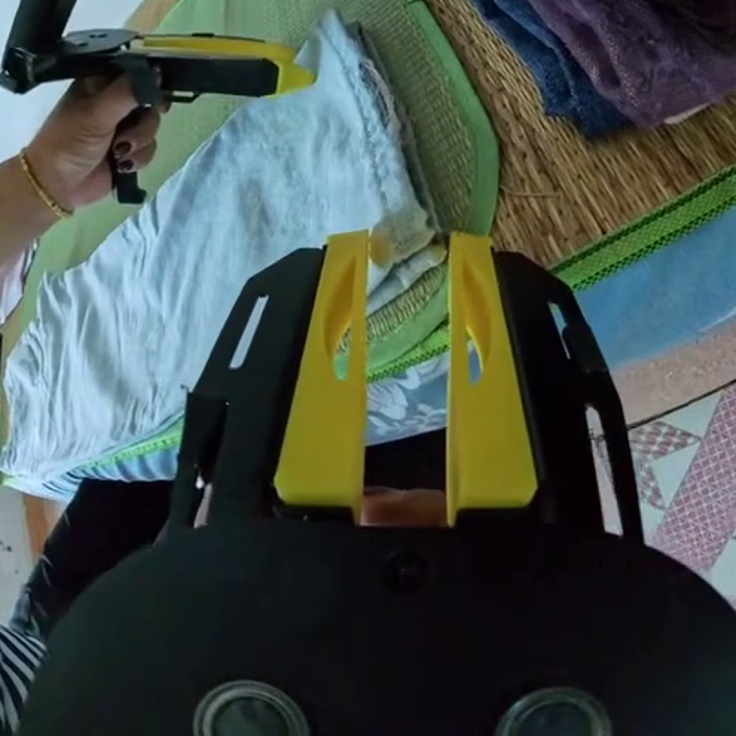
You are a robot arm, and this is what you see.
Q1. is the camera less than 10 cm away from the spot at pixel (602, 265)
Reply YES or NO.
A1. NO

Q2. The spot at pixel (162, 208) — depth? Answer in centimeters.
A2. Roughly 47.9 cm from the viewpoint.

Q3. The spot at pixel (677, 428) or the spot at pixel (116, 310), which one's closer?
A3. The spot at pixel (116, 310) is closer to the camera.

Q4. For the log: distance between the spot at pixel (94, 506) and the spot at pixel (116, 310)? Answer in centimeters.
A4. About 42.7 cm, straight-line.

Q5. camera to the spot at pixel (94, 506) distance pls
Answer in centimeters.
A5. The camera is 72.5 cm from the spot at pixel (94, 506).

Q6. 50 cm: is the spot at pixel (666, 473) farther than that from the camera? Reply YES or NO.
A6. YES

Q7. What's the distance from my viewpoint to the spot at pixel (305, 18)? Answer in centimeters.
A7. The depth is 38.4 cm.

